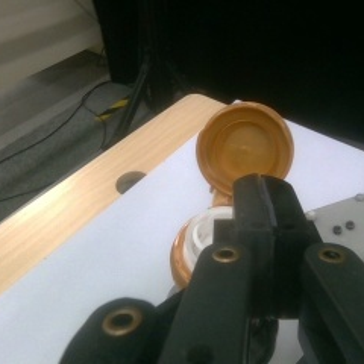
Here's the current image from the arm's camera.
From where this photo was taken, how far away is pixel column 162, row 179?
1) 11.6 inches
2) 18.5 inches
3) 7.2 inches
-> 2
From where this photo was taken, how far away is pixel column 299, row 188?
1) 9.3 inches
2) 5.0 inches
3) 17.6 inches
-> 3
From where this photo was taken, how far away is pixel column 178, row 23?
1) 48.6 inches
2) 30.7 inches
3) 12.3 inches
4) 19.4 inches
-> 1
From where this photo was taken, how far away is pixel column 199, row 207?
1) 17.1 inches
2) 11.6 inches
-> 1
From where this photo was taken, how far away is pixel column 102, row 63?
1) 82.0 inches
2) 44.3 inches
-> 1
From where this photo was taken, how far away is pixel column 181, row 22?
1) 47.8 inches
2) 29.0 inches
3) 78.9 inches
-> 1
